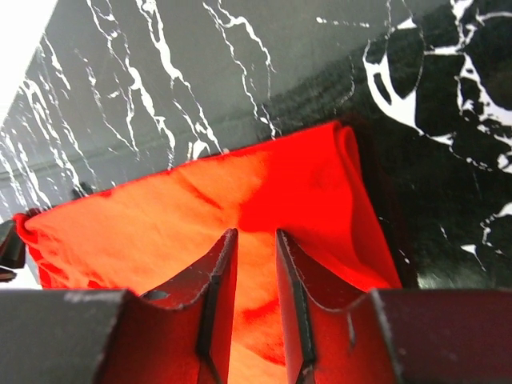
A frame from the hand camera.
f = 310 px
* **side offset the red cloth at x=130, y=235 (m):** left 0.104
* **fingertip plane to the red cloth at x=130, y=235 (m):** 0.060
